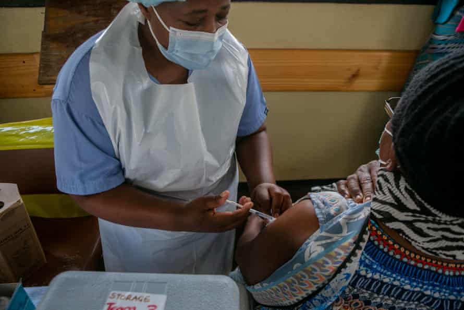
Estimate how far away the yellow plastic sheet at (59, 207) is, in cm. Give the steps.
Edge pixels: (28, 212), (87, 213)
Actual size ~ 25.3 cm
Size in the image = sqrt((87 - 28)**2 + (213 - 212)**2) = 59 px
Focal length ~ 310 px
Distance from the camera = focal length * actual size / size in the image = 310 * 25.3 / 59 = 132.9 cm
